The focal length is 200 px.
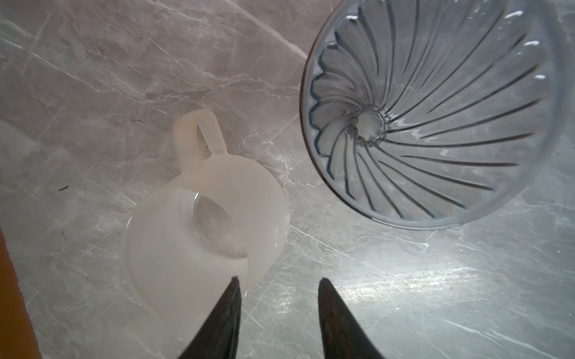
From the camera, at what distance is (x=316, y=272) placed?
188mm

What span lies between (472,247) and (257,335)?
0.21m

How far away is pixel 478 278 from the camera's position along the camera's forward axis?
172 millimetres

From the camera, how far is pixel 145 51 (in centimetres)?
18.8

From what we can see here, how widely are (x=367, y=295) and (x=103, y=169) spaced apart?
281 millimetres

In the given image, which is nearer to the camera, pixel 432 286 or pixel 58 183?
pixel 432 286

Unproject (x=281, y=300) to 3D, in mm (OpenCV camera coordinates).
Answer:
(2, 113, 195)

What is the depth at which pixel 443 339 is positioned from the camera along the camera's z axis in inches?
7.10

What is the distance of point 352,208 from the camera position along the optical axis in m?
0.10

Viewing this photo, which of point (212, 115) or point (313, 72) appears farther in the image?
point (212, 115)

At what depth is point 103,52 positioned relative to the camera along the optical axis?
0.19 metres

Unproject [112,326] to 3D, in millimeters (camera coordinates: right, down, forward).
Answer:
(-183, 155, 220)

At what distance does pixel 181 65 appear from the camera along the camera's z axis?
0.607 ft

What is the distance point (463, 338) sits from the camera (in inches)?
7.02

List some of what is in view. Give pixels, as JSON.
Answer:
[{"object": "frosted white jug", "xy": [192, 232]}]

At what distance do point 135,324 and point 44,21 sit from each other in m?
0.30

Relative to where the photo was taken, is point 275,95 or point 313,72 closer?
point 313,72

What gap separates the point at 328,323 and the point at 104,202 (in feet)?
0.78
